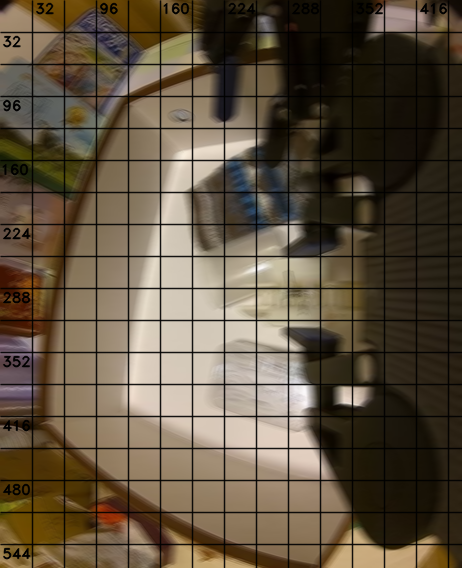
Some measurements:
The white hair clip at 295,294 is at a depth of 14 cm.
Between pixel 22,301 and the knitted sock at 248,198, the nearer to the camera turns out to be the knitted sock at 248,198.
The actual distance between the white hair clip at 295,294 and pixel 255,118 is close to 20 cm.
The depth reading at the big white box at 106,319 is 25 cm.
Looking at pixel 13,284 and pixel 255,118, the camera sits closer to pixel 255,118.
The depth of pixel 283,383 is 19 cm.
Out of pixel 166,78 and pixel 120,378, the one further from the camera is pixel 120,378.
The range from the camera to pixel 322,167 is 8 cm.
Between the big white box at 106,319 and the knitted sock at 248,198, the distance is 18 cm.
